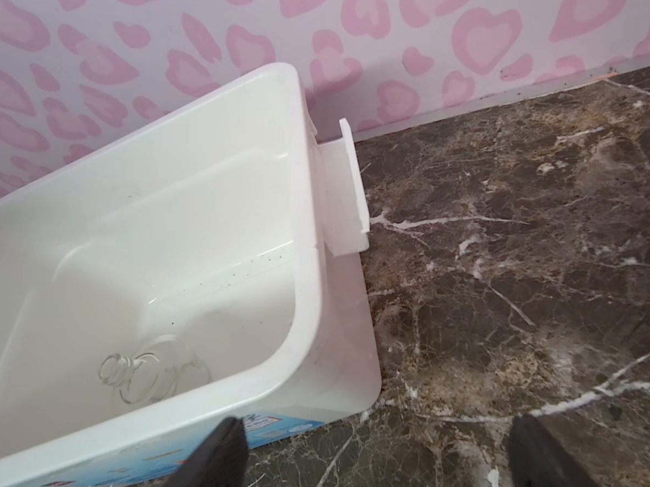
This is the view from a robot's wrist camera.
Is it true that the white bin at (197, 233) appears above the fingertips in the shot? Yes.
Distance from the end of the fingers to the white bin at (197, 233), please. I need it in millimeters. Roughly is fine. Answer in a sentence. Right now, the white bin at (197, 233) is 354 mm from the gripper tips.
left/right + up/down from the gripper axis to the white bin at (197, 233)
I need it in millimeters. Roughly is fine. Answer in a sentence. The alignment correction needed for the white bin at (197, 233) in the gripper frame is 184 mm to the left and 95 mm down.
